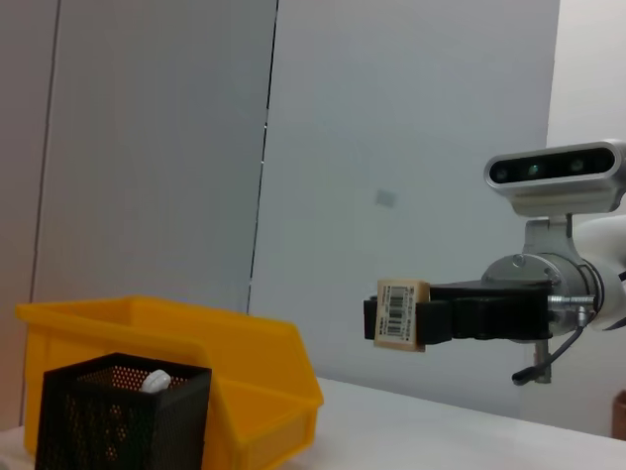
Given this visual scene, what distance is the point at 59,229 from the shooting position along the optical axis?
57.8 cm

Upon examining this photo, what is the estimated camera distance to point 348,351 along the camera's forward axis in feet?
2.883

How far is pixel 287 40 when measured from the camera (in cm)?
92.1

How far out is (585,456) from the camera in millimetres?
638

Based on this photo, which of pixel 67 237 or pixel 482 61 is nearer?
pixel 67 237

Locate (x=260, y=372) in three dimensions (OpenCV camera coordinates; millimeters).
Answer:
(-46, 123, 539)

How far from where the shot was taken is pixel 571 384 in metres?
2.501

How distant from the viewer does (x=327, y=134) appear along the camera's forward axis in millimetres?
897

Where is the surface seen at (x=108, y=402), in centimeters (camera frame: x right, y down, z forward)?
(-11.1, 9.1, 32.9)

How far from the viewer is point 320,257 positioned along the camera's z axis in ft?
2.943

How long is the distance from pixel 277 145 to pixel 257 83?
95mm

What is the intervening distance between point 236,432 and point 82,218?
308 mm

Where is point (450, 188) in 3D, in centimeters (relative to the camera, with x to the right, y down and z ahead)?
(18.9, -6.3, 83.4)

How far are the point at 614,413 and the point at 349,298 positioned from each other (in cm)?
196.9

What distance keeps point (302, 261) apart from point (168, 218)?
0.244 m

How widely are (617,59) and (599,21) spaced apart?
0.171m

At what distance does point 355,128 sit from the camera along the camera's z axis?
34.73 inches

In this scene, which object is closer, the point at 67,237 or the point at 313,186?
the point at 67,237

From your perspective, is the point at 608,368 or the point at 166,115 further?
the point at 608,368

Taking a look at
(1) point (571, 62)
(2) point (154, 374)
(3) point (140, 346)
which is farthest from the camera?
(1) point (571, 62)

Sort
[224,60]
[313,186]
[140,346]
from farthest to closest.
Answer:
1. [313,186]
2. [224,60]
3. [140,346]

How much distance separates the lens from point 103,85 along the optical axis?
0.612m

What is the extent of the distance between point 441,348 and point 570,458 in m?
0.235
